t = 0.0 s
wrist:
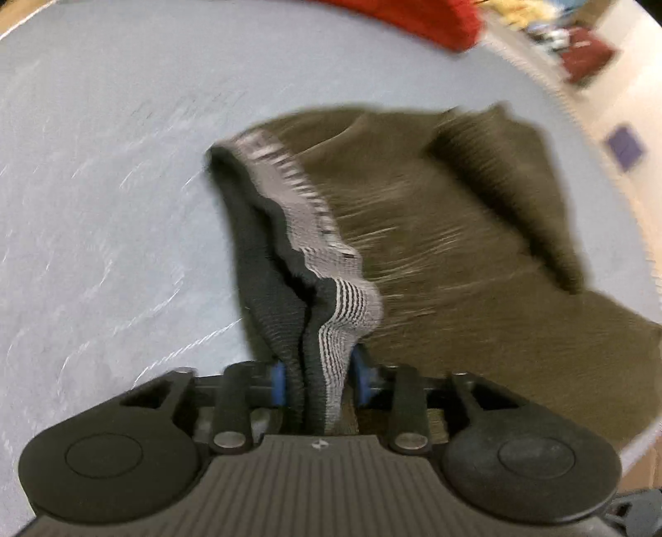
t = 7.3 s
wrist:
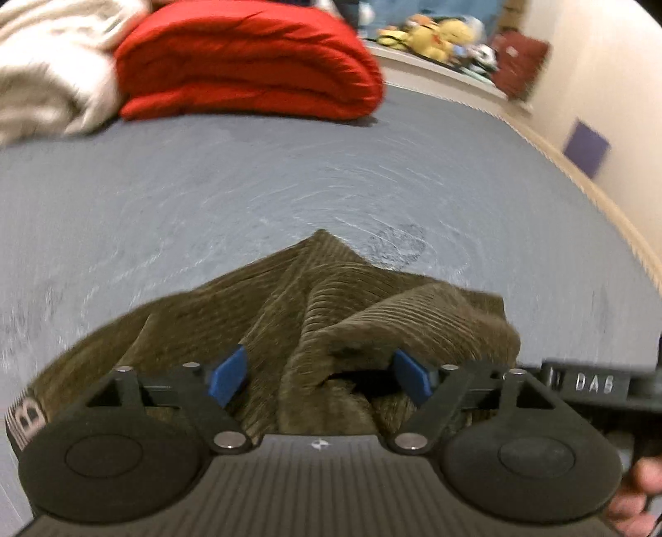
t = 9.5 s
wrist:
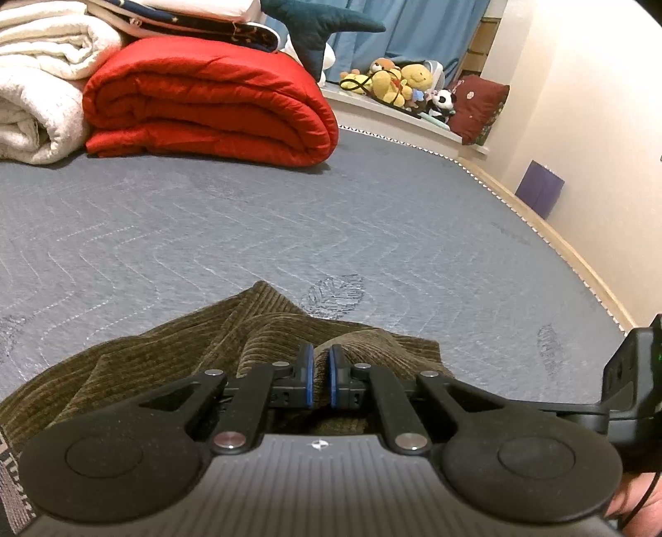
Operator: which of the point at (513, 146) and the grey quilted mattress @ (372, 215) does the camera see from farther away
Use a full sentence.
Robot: Between the point at (513, 146) and the grey quilted mattress @ (372, 215), the more distant from the lens is the point at (513, 146).
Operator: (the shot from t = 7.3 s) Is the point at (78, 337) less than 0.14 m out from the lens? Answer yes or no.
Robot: No
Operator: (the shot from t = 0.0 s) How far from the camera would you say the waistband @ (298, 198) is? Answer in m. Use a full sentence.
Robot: The distance between the lens and the waistband @ (298, 198) is 0.174 m.
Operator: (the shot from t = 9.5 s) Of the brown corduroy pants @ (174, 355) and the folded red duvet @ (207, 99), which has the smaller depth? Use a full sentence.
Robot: Out of the brown corduroy pants @ (174, 355) and the folded red duvet @ (207, 99), closest to the camera is the brown corduroy pants.
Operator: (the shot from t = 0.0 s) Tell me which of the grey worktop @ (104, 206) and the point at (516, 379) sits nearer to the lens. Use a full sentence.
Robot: Weighing the grey worktop @ (104, 206) against the point at (516, 379) for camera distance, the nearer is the grey worktop @ (104, 206).
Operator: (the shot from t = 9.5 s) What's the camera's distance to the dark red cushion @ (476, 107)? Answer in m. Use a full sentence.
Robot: In camera coordinates, the dark red cushion @ (476, 107) has a depth of 1.188 m.
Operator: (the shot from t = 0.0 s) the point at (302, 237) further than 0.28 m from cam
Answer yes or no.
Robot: No
